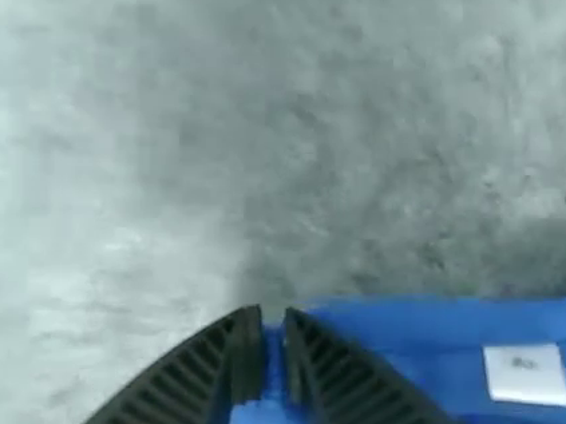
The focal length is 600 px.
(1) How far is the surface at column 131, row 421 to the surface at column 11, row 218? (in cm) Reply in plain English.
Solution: Roughly 8.4 centimetres in a straight line.
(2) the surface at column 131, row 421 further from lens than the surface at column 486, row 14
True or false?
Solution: False
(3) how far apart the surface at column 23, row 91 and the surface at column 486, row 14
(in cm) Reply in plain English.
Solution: 11.0 centimetres
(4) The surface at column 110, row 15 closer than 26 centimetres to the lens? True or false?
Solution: True
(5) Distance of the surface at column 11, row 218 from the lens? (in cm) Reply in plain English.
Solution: That's 15.8 centimetres.
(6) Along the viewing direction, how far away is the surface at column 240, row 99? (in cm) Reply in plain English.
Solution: Its depth is about 14.3 centimetres.
